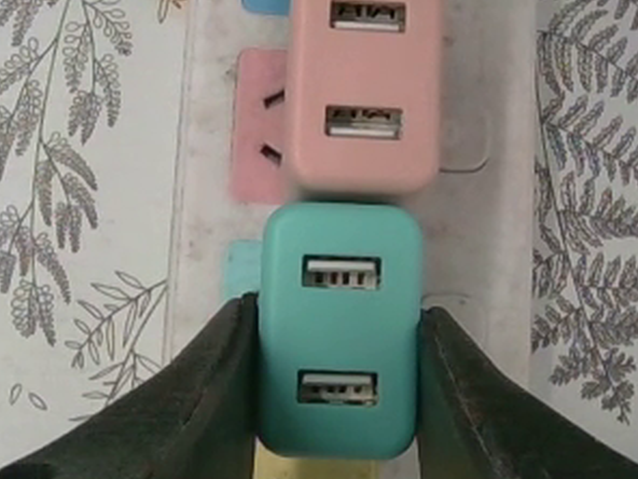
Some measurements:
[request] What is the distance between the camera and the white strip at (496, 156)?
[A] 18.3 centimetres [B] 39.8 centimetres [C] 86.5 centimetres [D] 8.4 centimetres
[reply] A
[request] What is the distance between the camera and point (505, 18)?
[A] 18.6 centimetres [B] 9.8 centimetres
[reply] A
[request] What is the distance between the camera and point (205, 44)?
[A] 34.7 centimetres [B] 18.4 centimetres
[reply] B
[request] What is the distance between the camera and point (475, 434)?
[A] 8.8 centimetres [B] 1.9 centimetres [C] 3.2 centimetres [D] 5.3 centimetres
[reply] A
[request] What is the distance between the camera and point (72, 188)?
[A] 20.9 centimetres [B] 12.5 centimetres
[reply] A
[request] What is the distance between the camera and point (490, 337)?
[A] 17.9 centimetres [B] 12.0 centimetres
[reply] A
